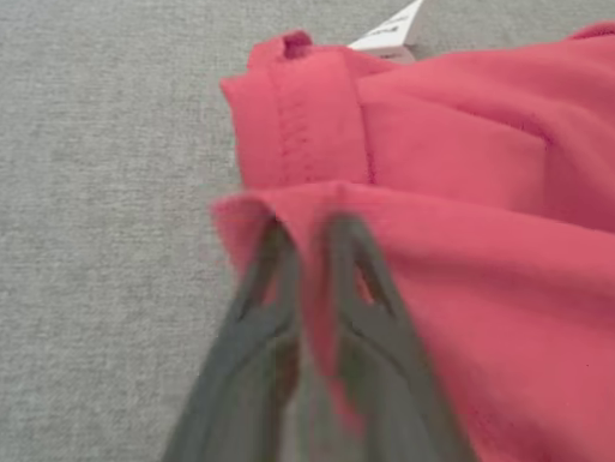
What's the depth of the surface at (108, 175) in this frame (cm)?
16.2 centimeters
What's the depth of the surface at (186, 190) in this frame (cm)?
16.2 centimeters
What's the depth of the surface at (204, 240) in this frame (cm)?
15.4 centimeters
